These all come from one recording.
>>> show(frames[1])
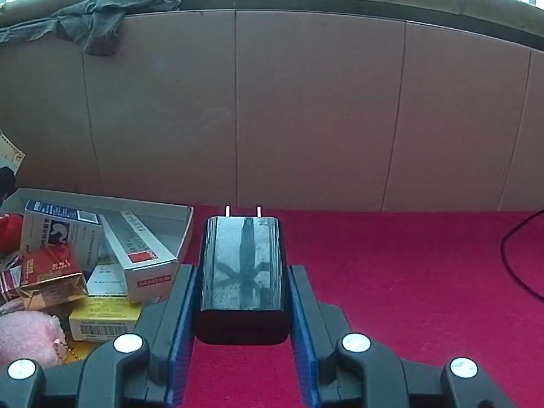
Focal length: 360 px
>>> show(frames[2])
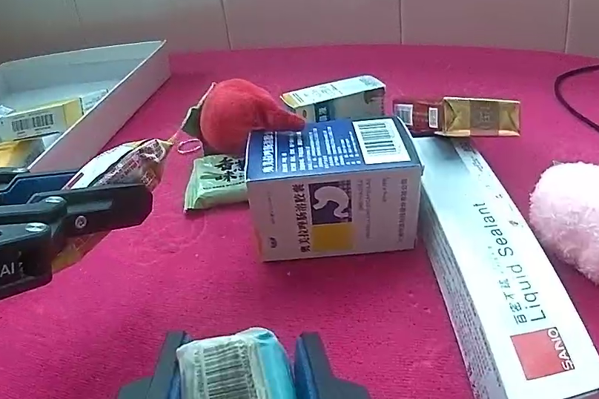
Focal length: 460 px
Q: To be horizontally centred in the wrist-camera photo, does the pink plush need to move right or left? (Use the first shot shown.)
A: right
